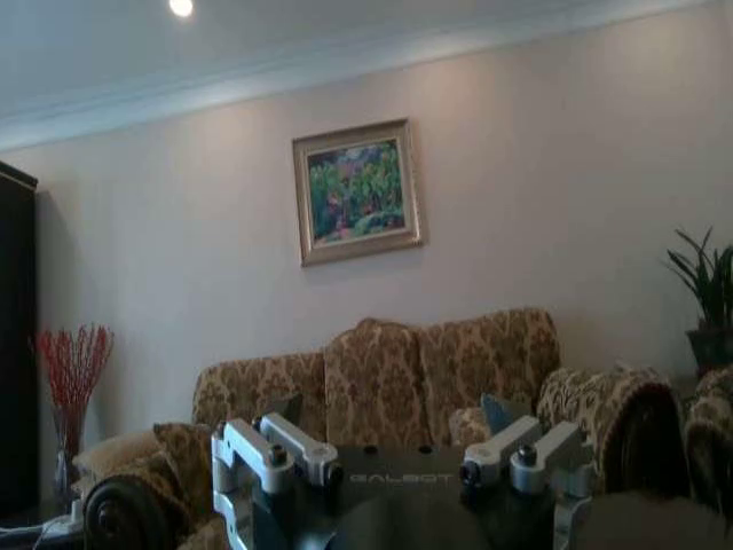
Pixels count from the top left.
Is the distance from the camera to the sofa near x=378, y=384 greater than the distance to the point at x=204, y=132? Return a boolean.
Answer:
false
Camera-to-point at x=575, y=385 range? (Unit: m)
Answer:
1.60 m
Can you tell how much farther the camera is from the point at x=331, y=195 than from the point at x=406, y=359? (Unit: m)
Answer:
0.42 m
